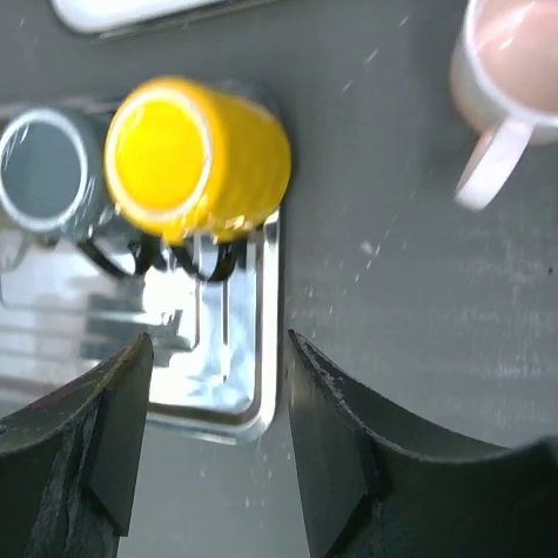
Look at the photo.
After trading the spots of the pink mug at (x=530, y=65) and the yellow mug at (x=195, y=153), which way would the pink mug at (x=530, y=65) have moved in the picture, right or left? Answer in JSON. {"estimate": "left"}
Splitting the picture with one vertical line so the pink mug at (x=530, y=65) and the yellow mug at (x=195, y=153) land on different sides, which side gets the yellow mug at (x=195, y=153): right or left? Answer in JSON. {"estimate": "left"}
